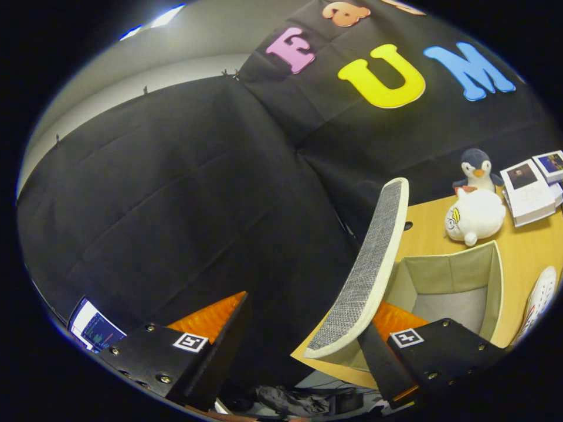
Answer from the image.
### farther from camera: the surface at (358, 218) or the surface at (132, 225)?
the surface at (358, 218)

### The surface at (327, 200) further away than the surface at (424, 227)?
yes

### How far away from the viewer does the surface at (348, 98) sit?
678 millimeters

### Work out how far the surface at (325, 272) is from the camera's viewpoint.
995 millimeters

